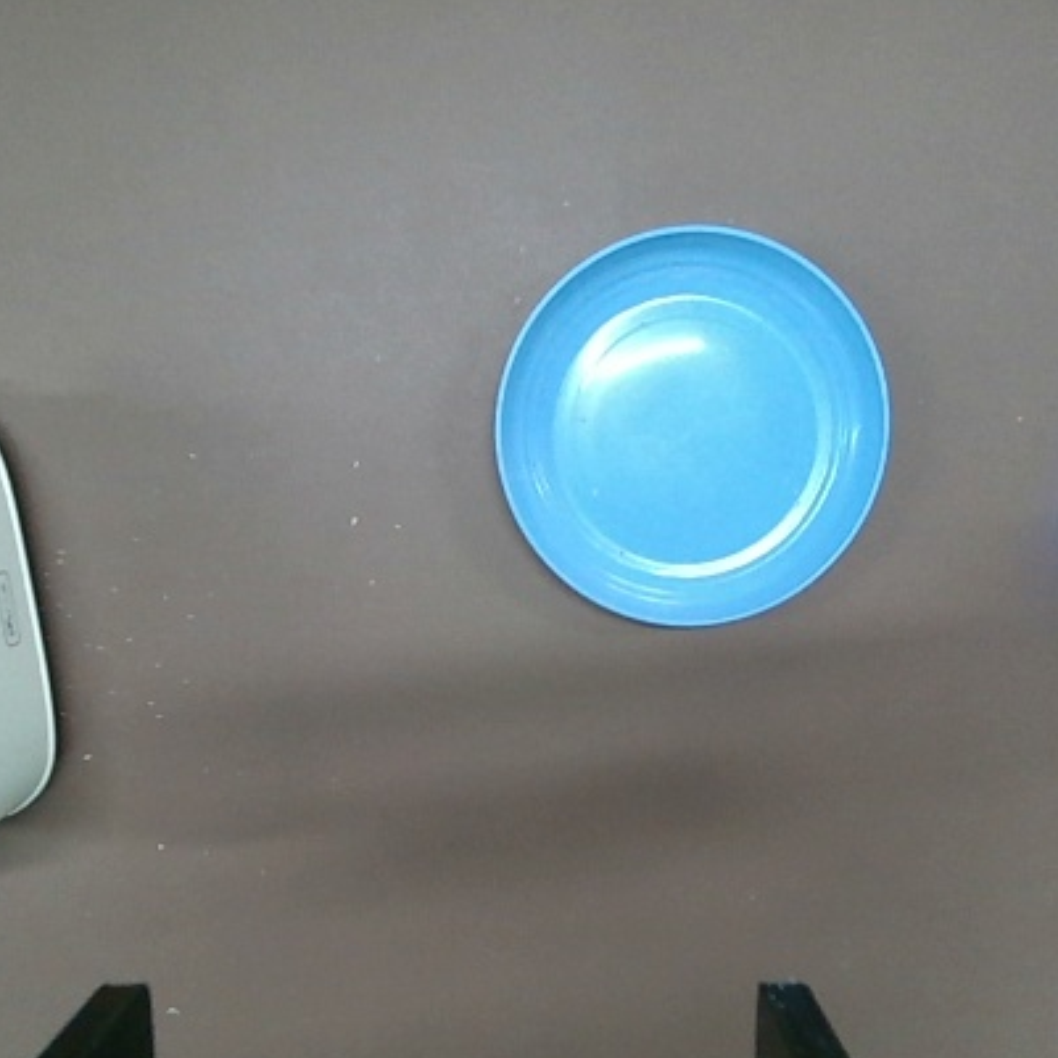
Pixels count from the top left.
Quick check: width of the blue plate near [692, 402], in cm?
19.7 cm or so.
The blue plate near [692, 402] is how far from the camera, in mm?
Close to 525 mm.
